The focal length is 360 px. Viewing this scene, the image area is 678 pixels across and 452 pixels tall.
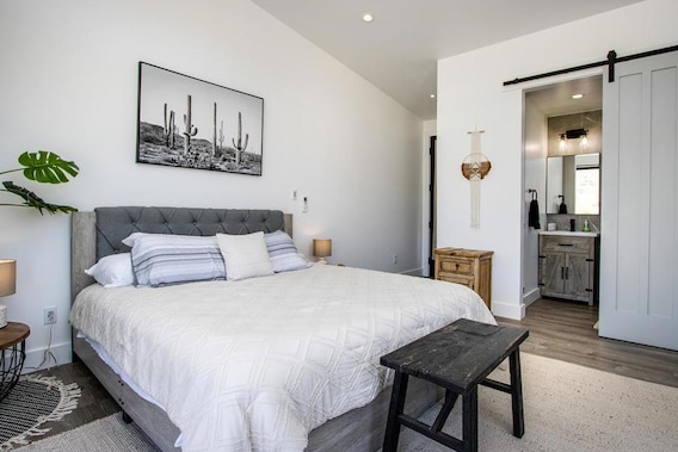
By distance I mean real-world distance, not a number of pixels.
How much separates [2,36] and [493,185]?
14.3 ft

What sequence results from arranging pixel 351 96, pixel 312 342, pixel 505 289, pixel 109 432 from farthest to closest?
1. pixel 351 96
2. pixel 505 289
3. pixel 109 432
4. pixel 312 342

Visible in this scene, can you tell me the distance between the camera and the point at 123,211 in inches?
105

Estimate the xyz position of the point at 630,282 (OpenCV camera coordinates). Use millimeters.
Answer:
(2564, 489, 3181)

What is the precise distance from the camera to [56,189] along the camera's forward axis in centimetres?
243

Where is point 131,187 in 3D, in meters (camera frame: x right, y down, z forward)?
(-1.65, -0.31, 2.80)

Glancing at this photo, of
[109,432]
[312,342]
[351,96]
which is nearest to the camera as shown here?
[312,342]

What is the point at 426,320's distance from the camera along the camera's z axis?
1.88 meters

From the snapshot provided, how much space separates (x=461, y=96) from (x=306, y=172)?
206 cm

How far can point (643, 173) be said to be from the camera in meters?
3.08

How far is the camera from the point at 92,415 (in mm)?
1901

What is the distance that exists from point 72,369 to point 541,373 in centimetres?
323

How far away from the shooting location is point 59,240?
2.49 metres

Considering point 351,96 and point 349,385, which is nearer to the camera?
point 349,385

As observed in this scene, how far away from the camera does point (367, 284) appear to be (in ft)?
8.08

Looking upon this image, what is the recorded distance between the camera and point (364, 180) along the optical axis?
16.7 ft

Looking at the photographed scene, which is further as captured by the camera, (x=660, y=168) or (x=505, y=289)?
(x=505, y=289)

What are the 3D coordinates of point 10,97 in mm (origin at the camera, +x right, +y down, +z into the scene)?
(-2117, -832, 2242)

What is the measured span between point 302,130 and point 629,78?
316cm

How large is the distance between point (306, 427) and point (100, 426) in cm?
127

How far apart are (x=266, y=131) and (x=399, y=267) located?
3.21m

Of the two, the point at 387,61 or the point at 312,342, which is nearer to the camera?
the point at 312,342

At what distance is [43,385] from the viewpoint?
2.21 metres
